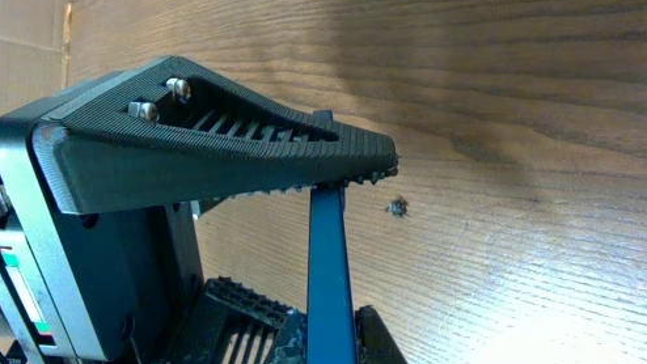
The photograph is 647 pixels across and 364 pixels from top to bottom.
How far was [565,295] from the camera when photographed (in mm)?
199

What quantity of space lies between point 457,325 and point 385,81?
15.4cm

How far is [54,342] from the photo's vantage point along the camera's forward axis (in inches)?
3.94

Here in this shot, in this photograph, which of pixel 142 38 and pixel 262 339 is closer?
pixel 262 339

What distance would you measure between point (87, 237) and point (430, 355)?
211mm

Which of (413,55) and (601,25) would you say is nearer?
(601,25)

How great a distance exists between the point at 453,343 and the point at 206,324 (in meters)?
0.15

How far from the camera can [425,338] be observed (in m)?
0.25

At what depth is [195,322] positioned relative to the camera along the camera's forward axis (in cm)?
15.7

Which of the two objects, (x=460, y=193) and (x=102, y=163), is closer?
(x=102, y=163)

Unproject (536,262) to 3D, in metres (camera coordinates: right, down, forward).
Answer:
(0.105, 0.040, 0.208)

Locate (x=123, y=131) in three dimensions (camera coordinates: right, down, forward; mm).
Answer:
(-40, -10, 85)

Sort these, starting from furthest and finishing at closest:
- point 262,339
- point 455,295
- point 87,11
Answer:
point 87,11 > point 455,295 > point 262,339

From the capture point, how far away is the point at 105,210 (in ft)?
0.27

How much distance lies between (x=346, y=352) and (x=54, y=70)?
86.5 cm

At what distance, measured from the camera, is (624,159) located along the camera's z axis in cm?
18.5

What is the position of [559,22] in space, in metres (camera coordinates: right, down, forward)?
(0.114, -0.076, 0.206)

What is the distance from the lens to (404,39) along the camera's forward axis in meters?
0.27

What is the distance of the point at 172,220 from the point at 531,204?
0.17 meters

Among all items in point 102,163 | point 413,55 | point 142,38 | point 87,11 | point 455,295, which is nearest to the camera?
point 102,163

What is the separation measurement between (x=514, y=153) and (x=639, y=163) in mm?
53

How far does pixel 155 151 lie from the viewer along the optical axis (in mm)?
86

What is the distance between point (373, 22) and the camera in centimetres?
28.4
